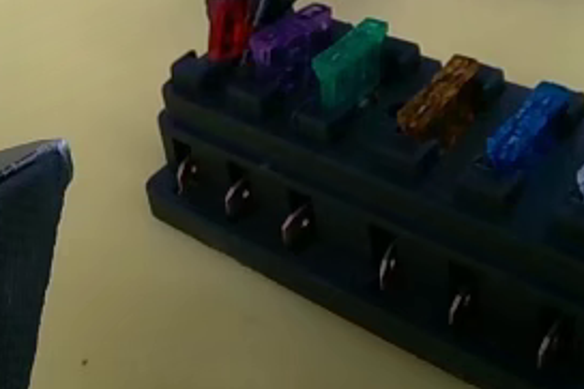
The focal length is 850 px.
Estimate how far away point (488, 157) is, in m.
0.139
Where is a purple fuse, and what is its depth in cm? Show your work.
Position in the image: (284, 48)
Opposite edges: (259, 68), (332, 31)
Size in the image = √((332 − 259)² + (68 − 31)²) = 82 px
Physical size ≈ 1.6 cm
Distance = focal length × physical size ÷ size in the image = 850 × 1.6 ÷ 82 = 16.6 cm
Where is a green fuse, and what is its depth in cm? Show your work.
Position in the image: (346, 67)
Opposite edges: (336, 43), (371, 89)
Size in the image = √((371 − 336)² + (89 − 43)²) = 58 px
Physical size ≈ 1.1 cm
Distance = focal length × physical size ÷ size in the image = 850 × 1.1 ÷ 58 = 16.1 cm
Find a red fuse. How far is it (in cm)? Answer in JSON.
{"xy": [226, 5], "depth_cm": 16.6}
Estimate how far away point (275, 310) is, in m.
0.160
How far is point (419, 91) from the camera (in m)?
0.154
